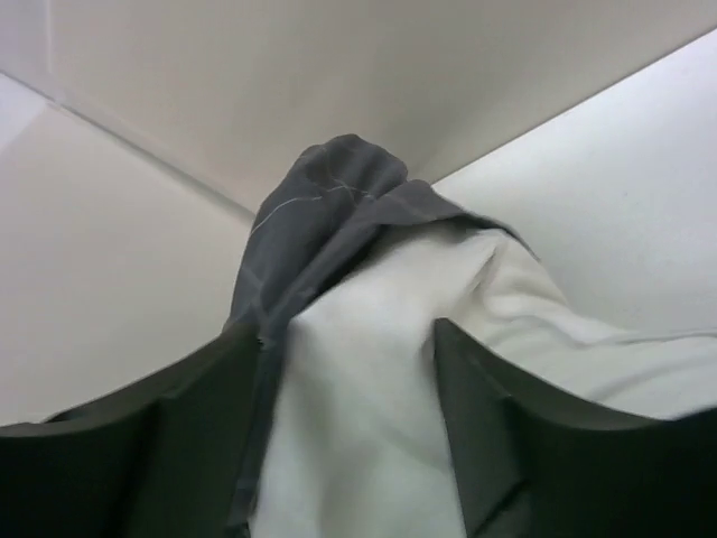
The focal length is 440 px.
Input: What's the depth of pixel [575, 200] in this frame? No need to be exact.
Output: Roughly 39 centimetres.
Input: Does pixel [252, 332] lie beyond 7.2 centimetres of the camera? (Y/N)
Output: Y.
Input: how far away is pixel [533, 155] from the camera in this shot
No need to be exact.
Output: Roughly 47 centimetres.
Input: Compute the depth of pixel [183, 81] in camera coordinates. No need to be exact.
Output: Roughly 60 centimetres.
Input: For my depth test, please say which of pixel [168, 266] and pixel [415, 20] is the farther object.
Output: Pixel [168, 266].
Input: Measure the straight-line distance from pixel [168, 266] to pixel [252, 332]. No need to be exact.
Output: Roughly 72 centimetres.
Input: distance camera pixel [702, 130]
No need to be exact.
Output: Roughly 32 centimetres.
